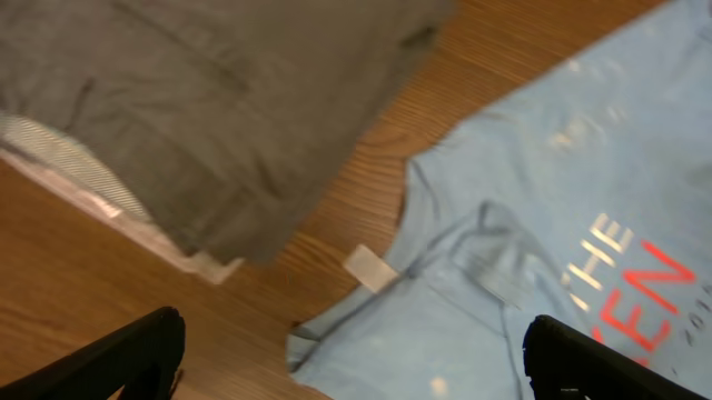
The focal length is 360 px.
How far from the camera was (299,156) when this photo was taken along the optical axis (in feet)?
0.803

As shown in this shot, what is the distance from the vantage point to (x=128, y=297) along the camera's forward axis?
1.034 ft

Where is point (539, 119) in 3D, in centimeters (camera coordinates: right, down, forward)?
(16.9, -7.6, 33.5)

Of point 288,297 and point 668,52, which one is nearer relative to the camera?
point 288,297

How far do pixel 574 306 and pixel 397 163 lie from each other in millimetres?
194

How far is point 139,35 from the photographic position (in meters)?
0.267

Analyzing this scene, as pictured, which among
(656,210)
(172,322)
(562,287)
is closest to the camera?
(172,322)

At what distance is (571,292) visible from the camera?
32.2 centimetres

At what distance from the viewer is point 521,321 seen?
31.4 cm

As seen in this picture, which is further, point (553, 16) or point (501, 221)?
point (553, 16)

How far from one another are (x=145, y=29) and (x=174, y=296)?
21.8 centimetres

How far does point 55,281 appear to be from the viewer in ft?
1.034

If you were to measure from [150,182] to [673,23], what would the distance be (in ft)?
1.602

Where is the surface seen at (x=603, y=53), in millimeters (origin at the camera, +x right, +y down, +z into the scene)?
(236, -141, 343)

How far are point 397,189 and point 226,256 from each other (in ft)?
0.533

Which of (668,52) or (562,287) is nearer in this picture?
(562,287)

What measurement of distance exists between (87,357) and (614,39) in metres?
0.448

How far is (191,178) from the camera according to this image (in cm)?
24.6

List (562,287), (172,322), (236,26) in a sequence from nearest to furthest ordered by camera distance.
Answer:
(172,322) < (236,26) < (562,287)

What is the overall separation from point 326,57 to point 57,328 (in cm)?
32.6

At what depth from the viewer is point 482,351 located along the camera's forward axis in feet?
1.028

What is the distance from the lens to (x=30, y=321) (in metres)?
0.312

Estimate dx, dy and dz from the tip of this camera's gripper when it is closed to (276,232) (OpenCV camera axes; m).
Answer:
(-0.061, -0.009, 0.182)

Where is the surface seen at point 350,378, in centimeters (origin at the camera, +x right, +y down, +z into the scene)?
(-0.6, 15.2, 30.8)

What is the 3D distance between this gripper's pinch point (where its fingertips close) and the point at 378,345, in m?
0.235

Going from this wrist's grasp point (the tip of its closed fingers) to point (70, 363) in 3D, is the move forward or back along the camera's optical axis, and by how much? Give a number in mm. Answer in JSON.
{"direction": "back", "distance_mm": 32}

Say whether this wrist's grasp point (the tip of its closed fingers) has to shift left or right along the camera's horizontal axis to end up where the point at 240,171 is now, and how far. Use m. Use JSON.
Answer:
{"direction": "left", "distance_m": 0.076}
